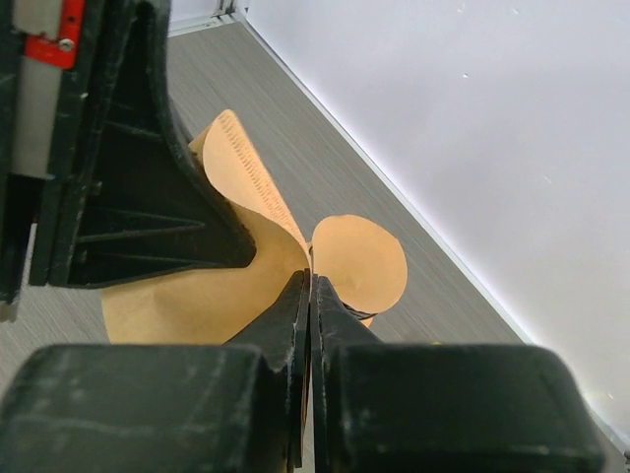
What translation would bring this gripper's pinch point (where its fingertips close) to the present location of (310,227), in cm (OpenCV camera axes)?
(-0.7, -3.3, 48.3)

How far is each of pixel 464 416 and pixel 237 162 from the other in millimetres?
128

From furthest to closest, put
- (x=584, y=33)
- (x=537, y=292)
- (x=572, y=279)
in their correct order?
(x=537, y=292) → (x=572, y=279) → (x=584, y=33)

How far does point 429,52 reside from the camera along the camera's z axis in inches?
23.42

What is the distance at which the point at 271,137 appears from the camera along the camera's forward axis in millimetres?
686

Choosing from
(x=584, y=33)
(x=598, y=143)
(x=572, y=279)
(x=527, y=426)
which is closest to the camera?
(x=527, y=426)

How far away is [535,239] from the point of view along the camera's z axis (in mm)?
629

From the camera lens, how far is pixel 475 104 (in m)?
0.59

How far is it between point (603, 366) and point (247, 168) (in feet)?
2.53

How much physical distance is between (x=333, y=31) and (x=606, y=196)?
514 mm

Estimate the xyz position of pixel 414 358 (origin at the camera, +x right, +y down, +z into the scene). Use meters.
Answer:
(0.009, 0.011, 0.034)

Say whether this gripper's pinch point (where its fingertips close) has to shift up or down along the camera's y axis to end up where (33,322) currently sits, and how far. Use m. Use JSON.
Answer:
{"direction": "down", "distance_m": 0.080}

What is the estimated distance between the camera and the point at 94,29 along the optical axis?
0.243ft

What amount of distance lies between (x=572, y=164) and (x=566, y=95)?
0.316ft

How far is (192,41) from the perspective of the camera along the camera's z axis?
28.09 inches

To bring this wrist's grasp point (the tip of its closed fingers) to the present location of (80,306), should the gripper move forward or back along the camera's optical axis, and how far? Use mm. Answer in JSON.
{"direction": "forward", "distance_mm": 308}

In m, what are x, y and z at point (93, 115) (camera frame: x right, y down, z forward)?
(-0.051, -0.028, 0.088)

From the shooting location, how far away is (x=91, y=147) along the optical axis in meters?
0.09

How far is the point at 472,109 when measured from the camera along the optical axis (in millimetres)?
593

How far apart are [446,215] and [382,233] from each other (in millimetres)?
369

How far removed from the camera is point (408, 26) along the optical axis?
597 mm

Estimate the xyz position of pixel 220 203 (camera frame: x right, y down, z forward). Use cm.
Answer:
(-3.4, -1.2, 13.8)

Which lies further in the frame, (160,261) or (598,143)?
(598,143)

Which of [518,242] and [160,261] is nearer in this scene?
[160,261]

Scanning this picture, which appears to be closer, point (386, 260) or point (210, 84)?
point (386, 260)

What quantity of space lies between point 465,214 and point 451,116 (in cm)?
17.7

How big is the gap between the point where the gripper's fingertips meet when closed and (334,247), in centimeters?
24.8
